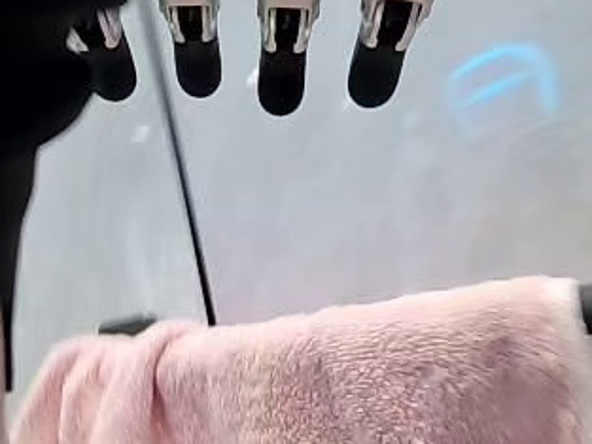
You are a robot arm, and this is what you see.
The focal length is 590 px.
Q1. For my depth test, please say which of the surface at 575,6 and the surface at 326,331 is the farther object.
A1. The surface at 575,6

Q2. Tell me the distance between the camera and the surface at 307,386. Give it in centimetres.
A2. 24.9 centimeters

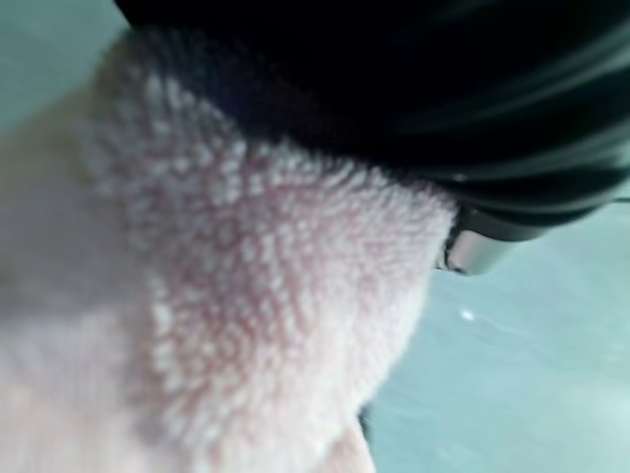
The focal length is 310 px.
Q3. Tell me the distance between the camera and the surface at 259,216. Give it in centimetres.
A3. 8.0 centimeters

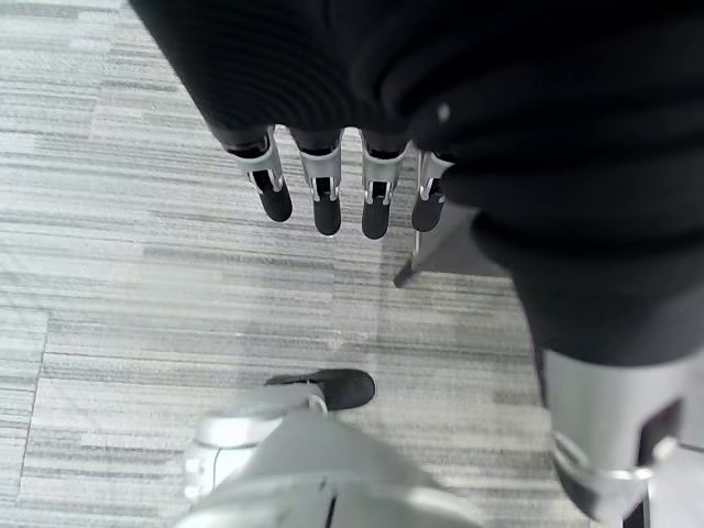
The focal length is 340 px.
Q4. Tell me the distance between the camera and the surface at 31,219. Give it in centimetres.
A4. 57.7 centimeters

